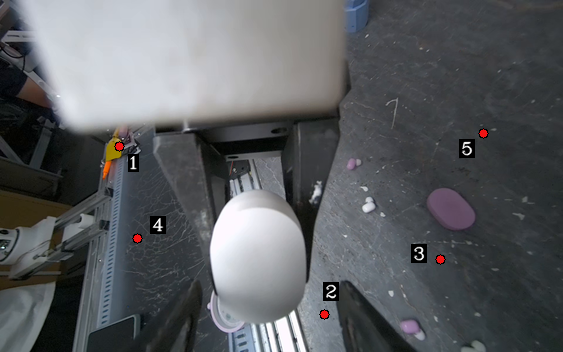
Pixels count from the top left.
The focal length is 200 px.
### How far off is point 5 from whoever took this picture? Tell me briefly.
Looks like 32.8 cm.

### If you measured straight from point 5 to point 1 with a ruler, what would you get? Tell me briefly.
Just about 99.6 cm.

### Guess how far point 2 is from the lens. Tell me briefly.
Around 32.3 cm.

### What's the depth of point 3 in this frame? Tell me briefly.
Roughly 29.3 cm.

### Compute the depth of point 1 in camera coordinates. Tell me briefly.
That's 72.8 cm.

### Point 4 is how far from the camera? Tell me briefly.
It's about 54.4 cm away.

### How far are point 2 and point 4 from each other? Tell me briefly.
The distance is about 51.0 cm.

